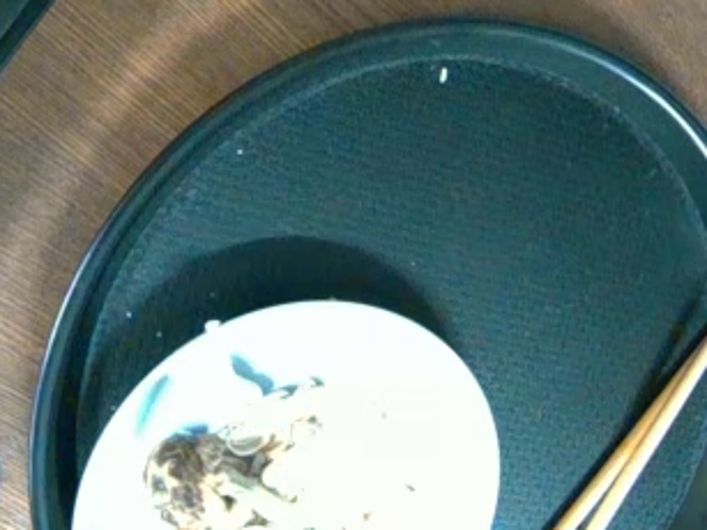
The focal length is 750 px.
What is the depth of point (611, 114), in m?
0.36
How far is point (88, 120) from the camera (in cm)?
29.1
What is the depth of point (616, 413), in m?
0.39
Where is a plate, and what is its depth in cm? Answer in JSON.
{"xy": [390, 420], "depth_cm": 34.4}
